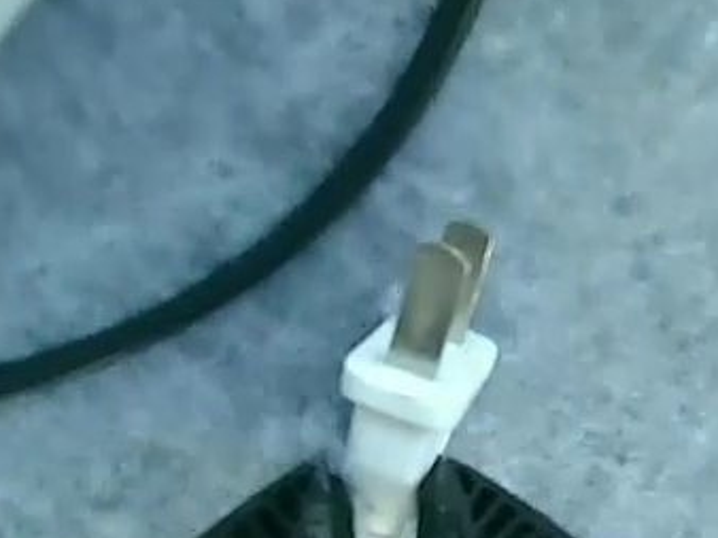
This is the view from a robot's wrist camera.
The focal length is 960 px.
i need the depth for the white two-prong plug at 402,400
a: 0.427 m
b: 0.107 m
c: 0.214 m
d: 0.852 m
b
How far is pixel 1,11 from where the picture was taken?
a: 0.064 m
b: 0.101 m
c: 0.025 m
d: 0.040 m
b
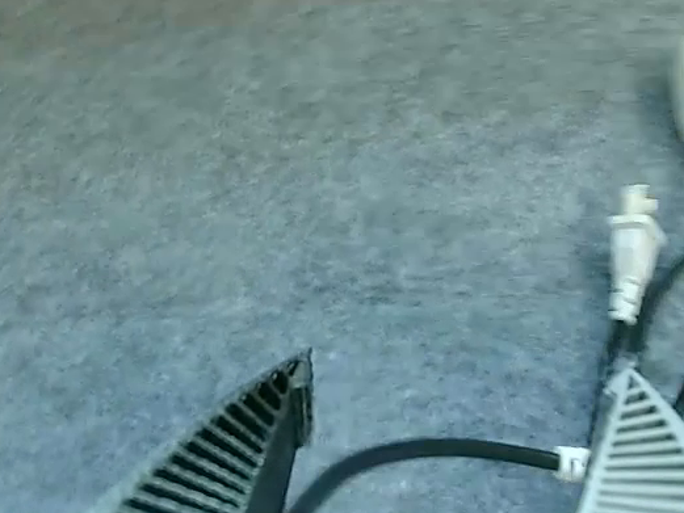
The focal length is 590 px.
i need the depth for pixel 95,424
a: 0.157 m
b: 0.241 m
b
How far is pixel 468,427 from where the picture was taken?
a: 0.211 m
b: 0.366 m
a
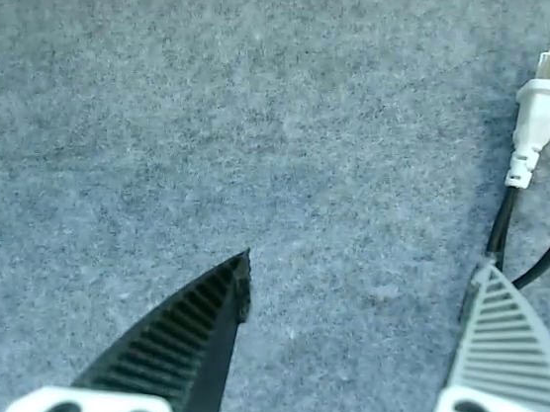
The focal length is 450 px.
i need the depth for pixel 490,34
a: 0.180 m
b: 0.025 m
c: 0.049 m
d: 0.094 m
a
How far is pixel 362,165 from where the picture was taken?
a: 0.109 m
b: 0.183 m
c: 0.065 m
b
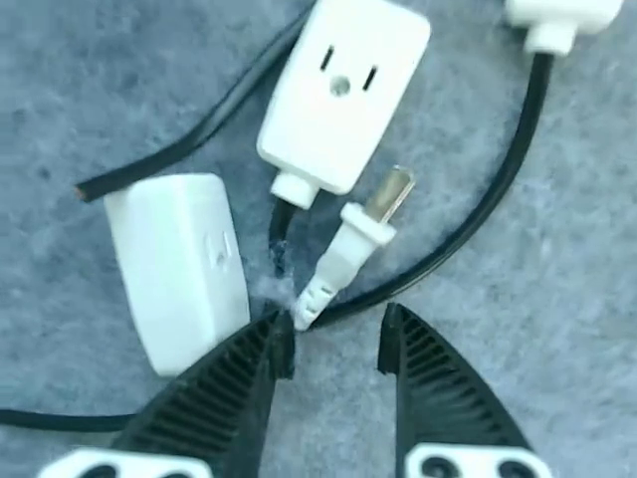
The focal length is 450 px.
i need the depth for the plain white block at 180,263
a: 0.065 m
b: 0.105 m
b
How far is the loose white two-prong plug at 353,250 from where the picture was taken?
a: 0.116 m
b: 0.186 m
a
